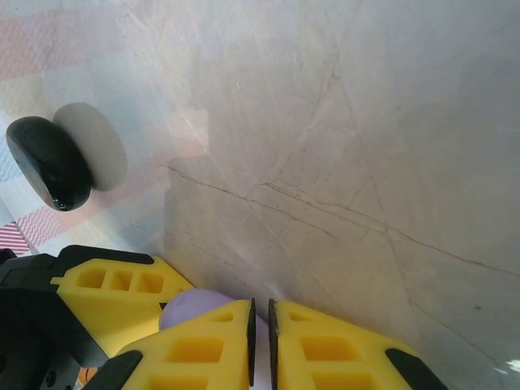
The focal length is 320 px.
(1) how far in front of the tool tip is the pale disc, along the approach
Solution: About 63 mm.
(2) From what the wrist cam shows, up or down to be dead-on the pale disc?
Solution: Up.
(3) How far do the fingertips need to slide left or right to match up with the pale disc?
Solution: Left: 70 mm.
